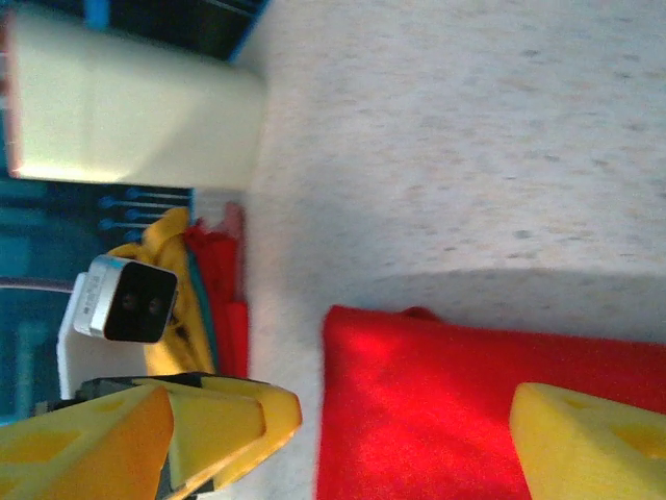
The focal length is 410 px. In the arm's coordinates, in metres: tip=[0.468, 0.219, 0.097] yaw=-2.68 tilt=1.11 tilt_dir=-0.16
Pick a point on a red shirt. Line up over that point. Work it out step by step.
Red shirt: at (468, 395)
Spot straight below the gripper: (532, 370)
Error right in the picture ≈ -0.023 m
Error up in the picture ≈ -0.012 m
Picture right, in the arm's axes = (cos(yaw), sin(yaw)) = (cos(-2.68), sin(-2.68)) = (-0.895, -0.445)
Picture up, in the arm's axes = (-sin(yaw), cos(yaw)) = (0.445, -0.895)
Move = error right · picture right + error up · picture up = -0.023 · (-0.895, -0.445) + (-0.012) · (0.445, -0.895) = (0.015, 0.021) m
Target = tip + move = (0.468, 0.219) + (0.015, 0.021) = (0.483, 0.240) m
Distance to move = √(0.015² + 0.021²) = 0.026 m
Lined up to begin with (within 0.02 m)? 0.026 ≥ 0.02, so no
